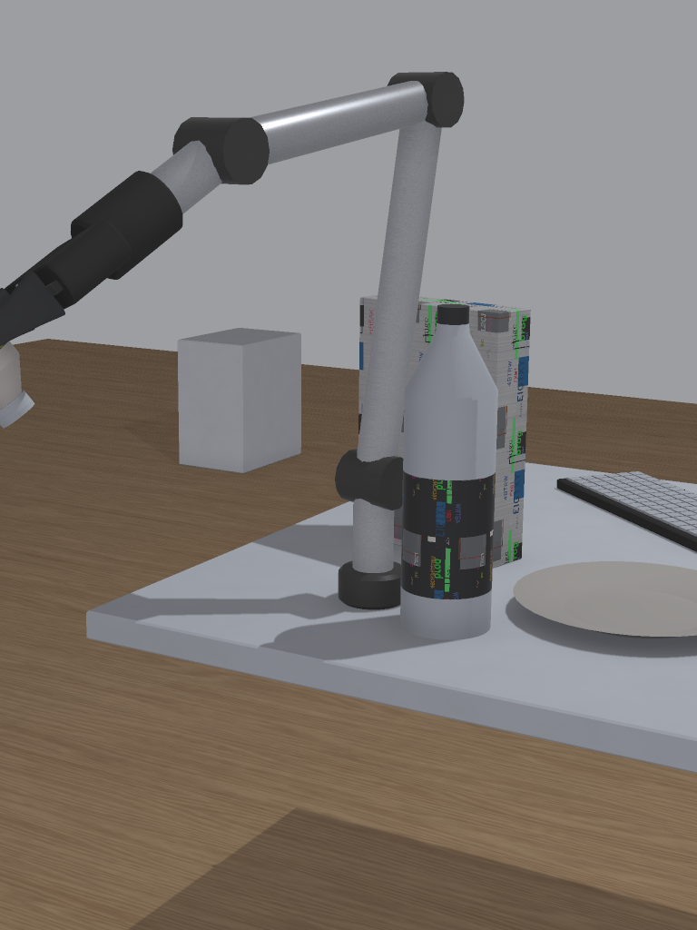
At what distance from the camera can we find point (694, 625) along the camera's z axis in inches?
57.46

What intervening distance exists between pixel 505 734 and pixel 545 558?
3.967 feet

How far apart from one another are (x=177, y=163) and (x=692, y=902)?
1.508 meters

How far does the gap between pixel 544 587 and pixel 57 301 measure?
25.84 inches

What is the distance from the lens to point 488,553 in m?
1.426

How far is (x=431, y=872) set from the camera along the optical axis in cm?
230.7

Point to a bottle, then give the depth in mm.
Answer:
[448,486], 1390 mm

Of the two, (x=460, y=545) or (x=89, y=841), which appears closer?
(x=460, y=545)

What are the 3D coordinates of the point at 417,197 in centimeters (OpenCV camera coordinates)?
(6.8, -26.1, 147.0)

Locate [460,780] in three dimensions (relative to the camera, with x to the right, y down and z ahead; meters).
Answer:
(0.196, 0.552, 2.632)

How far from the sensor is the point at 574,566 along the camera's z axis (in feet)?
5.260

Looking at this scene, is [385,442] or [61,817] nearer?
[385,442]

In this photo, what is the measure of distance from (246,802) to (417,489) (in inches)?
50.46

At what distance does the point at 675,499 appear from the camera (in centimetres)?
190.4

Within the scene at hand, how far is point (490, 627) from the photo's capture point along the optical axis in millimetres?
1459

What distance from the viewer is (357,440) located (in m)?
5.450

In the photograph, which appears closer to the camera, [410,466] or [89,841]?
[410,466]

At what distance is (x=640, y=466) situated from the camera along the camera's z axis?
5.088m
